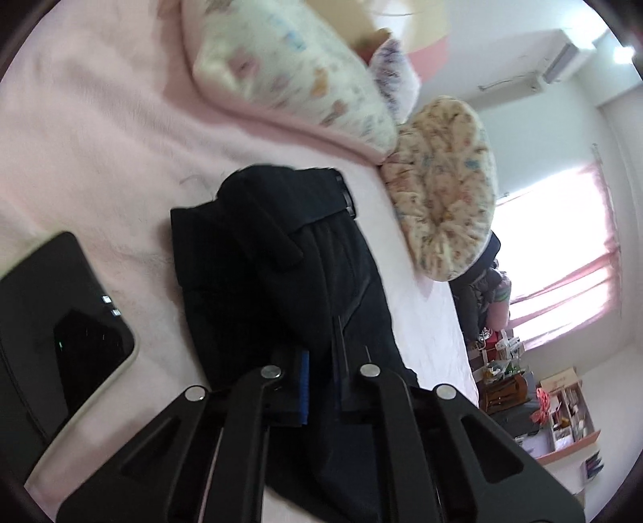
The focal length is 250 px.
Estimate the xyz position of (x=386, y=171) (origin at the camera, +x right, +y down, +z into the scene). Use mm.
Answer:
(182, -255, 634)

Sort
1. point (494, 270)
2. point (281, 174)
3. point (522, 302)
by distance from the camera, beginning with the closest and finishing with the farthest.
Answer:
point (281, 174) < point (494, 270) < point (522, 302)

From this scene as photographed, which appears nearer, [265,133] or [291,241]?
[291,241]

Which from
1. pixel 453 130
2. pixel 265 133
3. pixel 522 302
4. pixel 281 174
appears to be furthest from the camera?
pixel 522 302

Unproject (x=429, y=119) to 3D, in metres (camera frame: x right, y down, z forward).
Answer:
(0.313, -0.414, 0.573)

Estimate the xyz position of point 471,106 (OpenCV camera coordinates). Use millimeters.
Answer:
(1490, -1559, 1738)

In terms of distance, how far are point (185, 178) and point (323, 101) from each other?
0.603 feet

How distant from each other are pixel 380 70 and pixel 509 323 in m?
2.676

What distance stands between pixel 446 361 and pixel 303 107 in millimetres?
819

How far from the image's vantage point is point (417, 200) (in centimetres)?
62.7

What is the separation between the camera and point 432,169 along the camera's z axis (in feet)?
2.042

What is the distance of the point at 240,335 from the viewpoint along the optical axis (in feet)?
0.392

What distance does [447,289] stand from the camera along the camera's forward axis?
113.7 centimetres

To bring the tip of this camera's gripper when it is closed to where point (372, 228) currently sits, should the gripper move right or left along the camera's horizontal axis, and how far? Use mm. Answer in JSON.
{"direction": "right", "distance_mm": 97}

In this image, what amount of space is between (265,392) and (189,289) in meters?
0.074

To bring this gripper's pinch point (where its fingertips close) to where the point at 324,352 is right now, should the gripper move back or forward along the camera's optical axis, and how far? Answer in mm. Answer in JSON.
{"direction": "back", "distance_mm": 21}

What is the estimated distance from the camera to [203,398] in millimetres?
62

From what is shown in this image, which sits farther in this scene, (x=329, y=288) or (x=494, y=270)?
(x=494, y=270)

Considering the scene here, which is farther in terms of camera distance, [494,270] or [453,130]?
[494,270]

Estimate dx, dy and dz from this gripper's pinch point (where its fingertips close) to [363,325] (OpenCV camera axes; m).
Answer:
(0.037, 0.019, 0.077)

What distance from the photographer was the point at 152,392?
0.289 ft

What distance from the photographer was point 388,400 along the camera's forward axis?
0.062 meters

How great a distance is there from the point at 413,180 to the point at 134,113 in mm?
656

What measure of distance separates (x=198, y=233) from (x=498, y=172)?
2624 millimetres

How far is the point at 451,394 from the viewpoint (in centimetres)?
6.1

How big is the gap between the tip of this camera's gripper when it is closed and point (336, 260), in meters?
0.062

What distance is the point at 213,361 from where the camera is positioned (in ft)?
0.373
